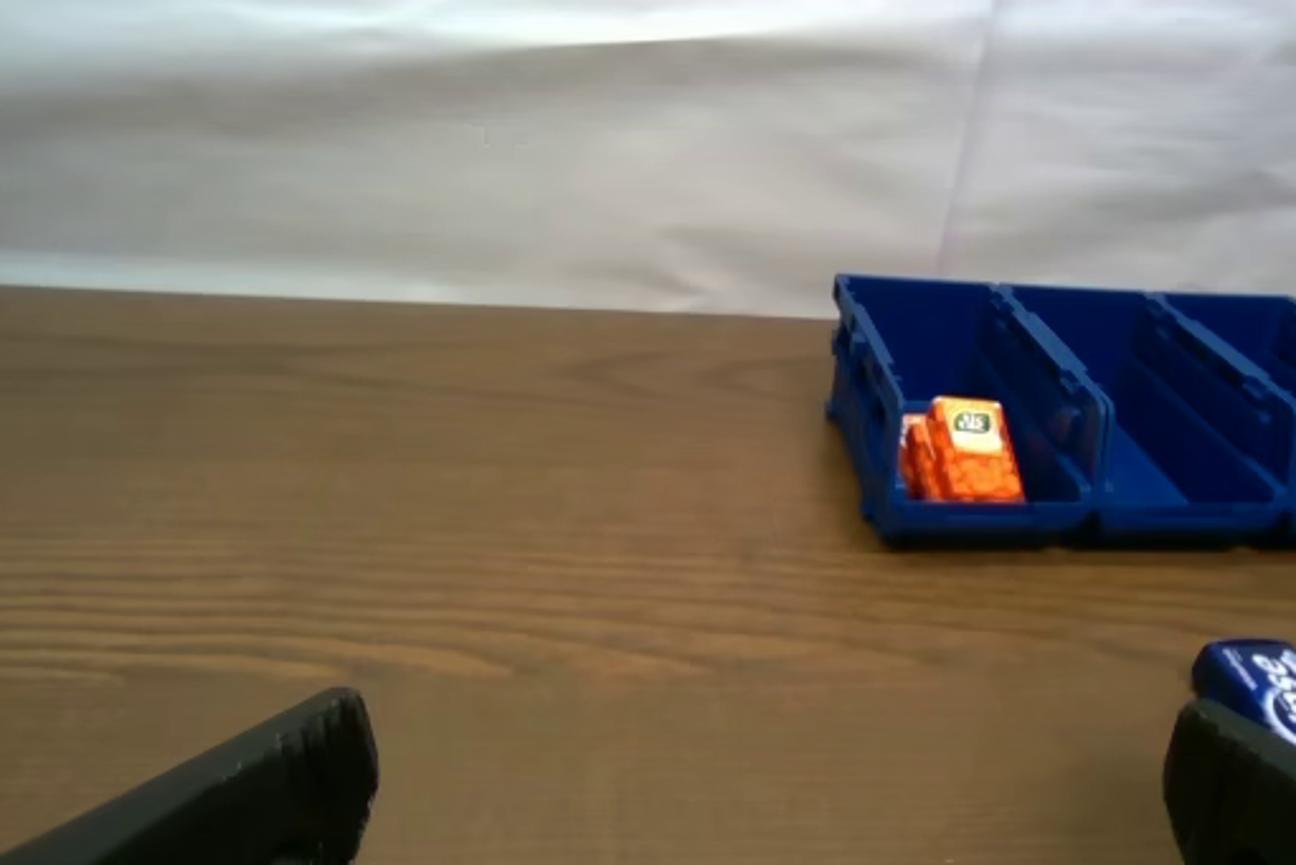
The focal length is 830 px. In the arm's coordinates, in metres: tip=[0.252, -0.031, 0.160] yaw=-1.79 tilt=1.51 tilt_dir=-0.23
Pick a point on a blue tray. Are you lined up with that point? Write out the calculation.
Blue tray: at (1213, 417)
Going straight down, the gripper lands: below the image
Gap right in the image ≈ 0.234 m
Gap up in the image ≈ 0.331 m
Image right, in the arm's axes = (cos(yaw), sin(yaw)) = (cos(-1.79), sin(-1.79)) = (-0.217, -0.976)
Image up, in the arm's axes = (-sin(yaw), cos(yaw)) = (0.976, -0.217)
Move = gap right × image right + gap up × image up = 0.234 × (-0.217, -0.976) + 0.331 × (0.976, -0.217) = (0.272, -0.300) m
Target = tip + move = (0.252, -0.031) + (0.272, -0.300) = (0.524, -0.331) m
Distance to move = √(0.272² + (-0.300)²) = 0.405 m
Lined up (within 0.02 m)? 0.405 ≥ 0.02, so no
